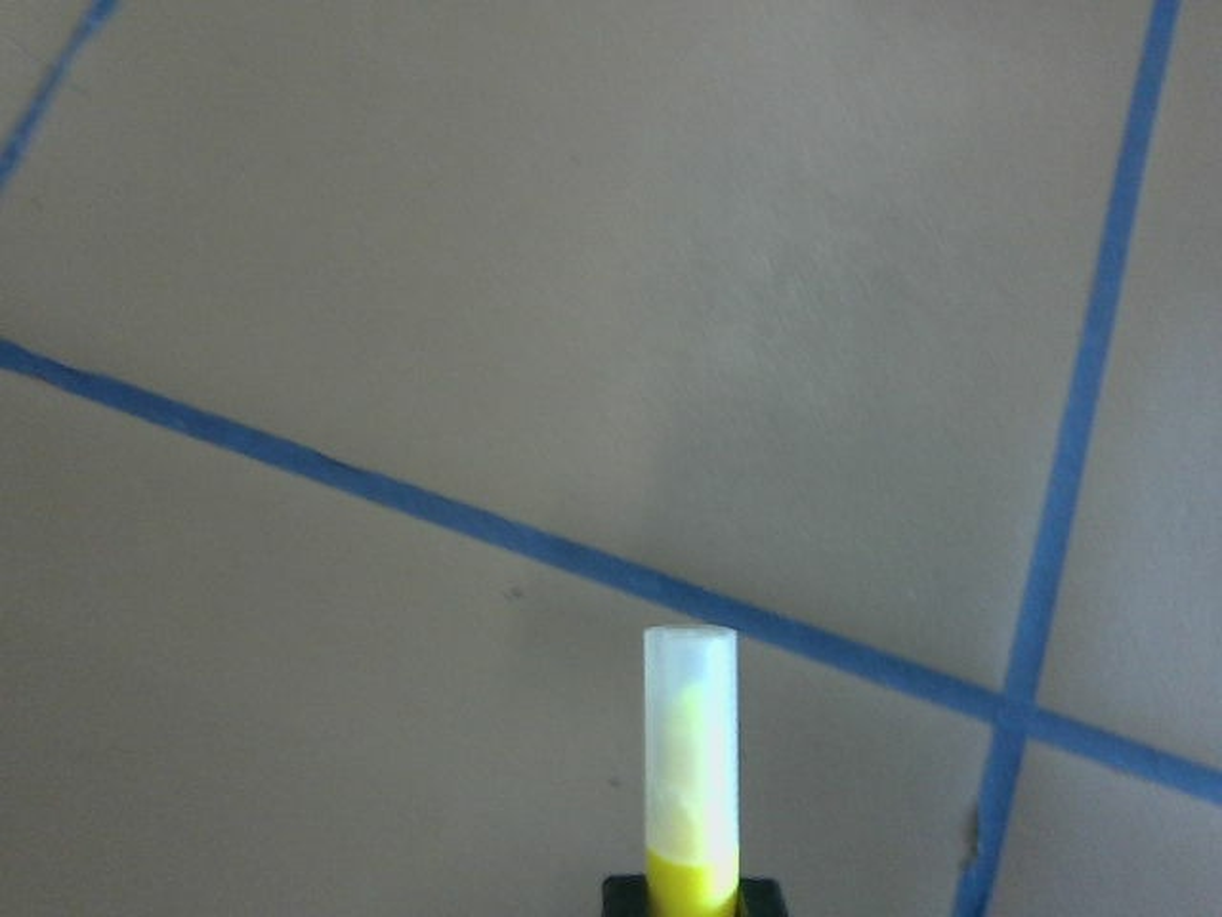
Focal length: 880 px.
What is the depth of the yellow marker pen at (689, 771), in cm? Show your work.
True size ≈ 1.5 cm
Edges: (647, 772), (737, 771)
Size in pixels = √((737 − 647)² + (772 − 771)²) = 90 px
Depth = focal length × true size ÷ size in pixels = 880 × 1.5 ÷ 90 = 14.7 cm
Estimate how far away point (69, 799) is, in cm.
28.2
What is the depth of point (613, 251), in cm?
33.7
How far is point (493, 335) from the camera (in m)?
0.328
